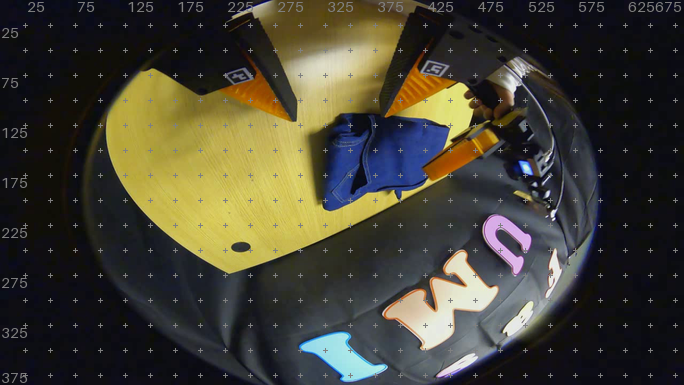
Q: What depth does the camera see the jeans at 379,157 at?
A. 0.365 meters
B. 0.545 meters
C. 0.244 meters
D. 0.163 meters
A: A
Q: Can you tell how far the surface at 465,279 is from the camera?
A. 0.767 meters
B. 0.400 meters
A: B
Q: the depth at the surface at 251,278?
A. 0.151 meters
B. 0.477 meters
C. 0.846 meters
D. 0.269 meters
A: B
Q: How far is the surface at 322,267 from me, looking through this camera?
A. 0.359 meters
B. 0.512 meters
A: B
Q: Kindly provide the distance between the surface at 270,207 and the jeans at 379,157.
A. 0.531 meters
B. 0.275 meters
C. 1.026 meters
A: B
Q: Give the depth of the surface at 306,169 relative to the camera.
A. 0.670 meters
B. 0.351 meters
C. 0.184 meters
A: B
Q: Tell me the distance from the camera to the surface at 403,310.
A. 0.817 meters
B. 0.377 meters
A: B
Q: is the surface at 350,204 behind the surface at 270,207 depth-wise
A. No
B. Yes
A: B
